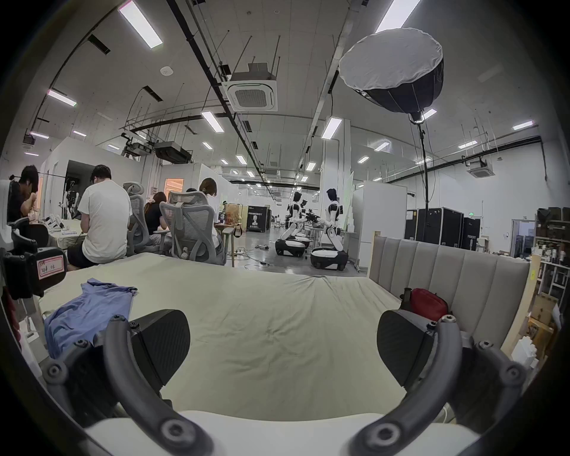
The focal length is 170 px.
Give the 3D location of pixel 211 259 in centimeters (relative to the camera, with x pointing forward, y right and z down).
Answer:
(141.1, -65.7, 27.8)

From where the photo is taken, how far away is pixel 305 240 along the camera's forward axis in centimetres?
426.4

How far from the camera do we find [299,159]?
25.467ft

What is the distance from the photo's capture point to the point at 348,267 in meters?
3.225

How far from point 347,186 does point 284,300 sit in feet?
11.934

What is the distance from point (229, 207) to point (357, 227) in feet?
8.219

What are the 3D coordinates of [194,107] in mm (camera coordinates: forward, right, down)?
(4280, -3126, -4143)

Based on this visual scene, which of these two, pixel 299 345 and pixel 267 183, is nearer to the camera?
pixel 299 345

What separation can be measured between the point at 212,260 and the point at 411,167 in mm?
8959

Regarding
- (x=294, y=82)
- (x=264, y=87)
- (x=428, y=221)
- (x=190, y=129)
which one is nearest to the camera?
(x=264, y=87)

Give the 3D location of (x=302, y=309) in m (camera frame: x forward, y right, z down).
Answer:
(0.715, 0.081, 0.373)

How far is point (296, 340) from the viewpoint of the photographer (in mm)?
497

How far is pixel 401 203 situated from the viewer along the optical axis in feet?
9.354

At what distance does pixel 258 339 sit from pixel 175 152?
24.471 feet

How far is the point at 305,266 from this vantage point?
10.382 feet

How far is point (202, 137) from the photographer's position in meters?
6.896

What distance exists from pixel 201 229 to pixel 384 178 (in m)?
8.508

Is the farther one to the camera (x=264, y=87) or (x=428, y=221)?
(x=428, y=221)

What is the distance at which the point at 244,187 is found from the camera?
26.008 ft

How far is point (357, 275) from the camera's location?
2771 millimetres

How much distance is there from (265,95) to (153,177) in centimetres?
649.1

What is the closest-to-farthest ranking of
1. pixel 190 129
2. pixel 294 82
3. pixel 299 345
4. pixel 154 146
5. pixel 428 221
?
pixel 299 345
pixel 428 221
pixel 294 82
pixel 154 146
pixel 190 129

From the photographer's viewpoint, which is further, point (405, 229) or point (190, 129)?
point (190, 129)
